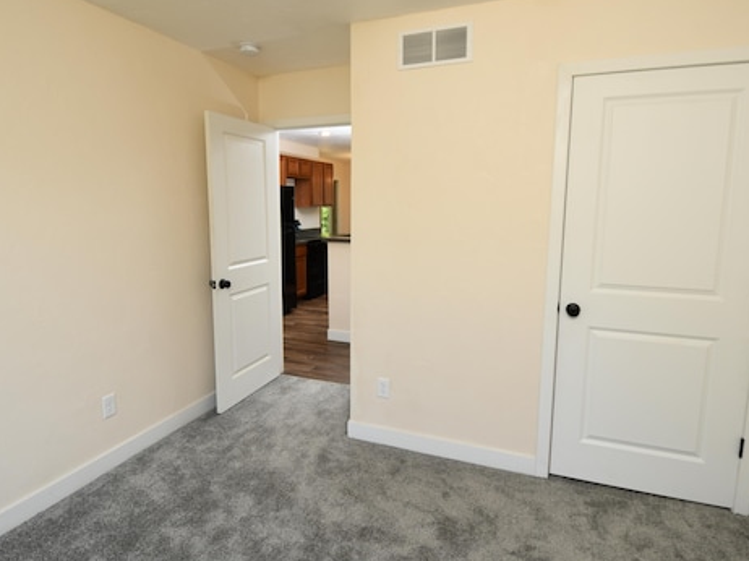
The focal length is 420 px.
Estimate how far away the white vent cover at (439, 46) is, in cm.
216.8
